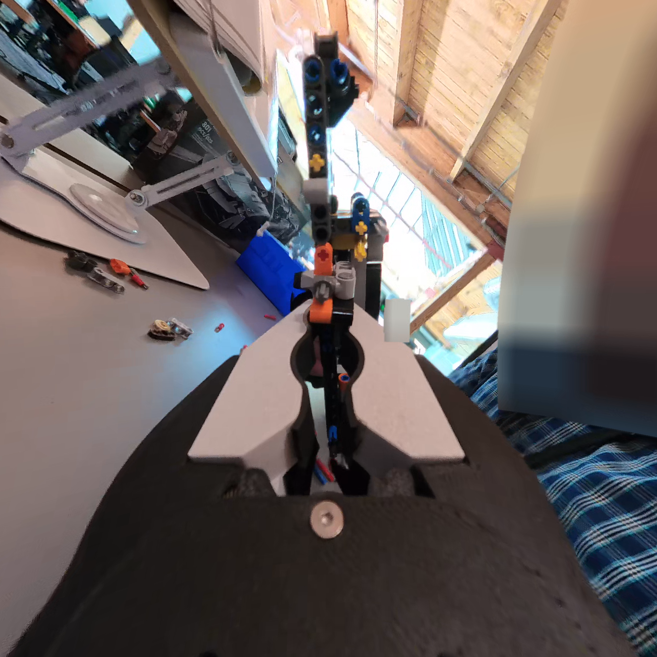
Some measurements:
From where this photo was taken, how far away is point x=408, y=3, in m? Roughly 2.673 m
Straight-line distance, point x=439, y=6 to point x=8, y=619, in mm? Roughly 4294 mm
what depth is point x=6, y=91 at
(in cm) Roughly 33.4 cm
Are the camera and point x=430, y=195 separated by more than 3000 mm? Yes
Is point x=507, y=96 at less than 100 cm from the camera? No
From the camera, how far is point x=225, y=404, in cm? Roughly 7.6 cm
